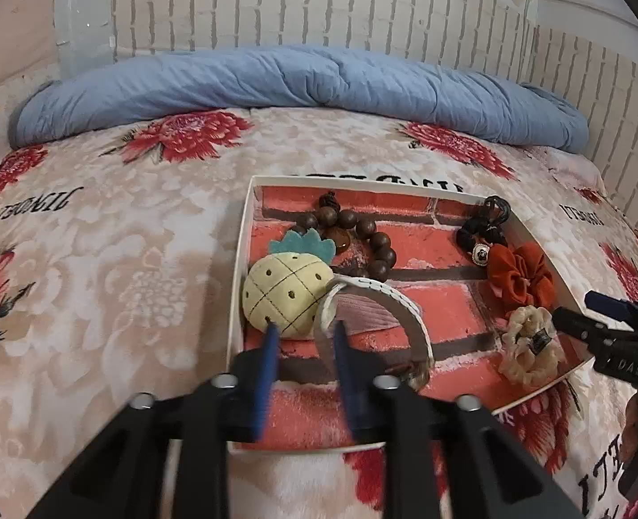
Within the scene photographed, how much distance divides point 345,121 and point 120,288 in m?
0.510

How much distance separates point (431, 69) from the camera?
2.068 feet

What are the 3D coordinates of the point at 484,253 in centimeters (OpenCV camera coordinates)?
(17.5, -0.7, 25.3)

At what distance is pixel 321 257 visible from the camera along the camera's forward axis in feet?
0.599

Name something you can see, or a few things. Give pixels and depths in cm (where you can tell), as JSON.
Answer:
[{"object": "box", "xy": [248, 228]}, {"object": "white watch strap", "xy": [398, 304], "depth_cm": 14.4}, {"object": "pineapple plush", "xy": [280, 290], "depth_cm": 15.9}]

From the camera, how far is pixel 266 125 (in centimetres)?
47.0

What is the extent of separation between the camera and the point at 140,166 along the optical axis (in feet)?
1.091

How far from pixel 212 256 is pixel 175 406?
0.556ft

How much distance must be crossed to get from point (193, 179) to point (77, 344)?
0.238 m

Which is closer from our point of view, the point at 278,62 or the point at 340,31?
the point at 278,62

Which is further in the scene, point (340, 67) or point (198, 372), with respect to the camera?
point (340, 67)

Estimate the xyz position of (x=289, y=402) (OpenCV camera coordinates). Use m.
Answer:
(-0.016, 0.085, 0.147)

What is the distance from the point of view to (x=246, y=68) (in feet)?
1.622

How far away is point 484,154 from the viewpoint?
0.539 meters

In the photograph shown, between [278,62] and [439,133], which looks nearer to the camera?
[278,62]

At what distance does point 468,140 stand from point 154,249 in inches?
28.70

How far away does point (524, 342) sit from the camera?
0.585 ft

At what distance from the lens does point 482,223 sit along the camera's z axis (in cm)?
28.5
